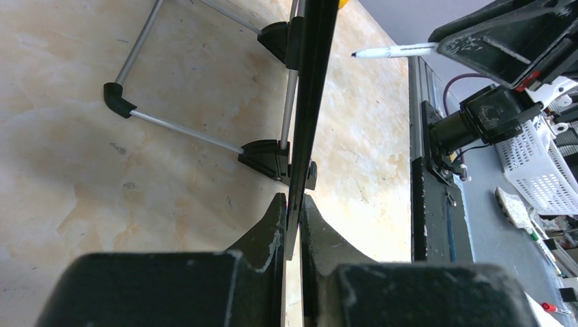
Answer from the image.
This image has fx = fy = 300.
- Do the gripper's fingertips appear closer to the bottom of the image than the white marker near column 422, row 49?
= yes
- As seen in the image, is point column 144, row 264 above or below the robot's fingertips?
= below
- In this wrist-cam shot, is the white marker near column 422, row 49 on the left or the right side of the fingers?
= right
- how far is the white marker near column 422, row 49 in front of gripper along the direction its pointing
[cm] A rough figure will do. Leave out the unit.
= 15
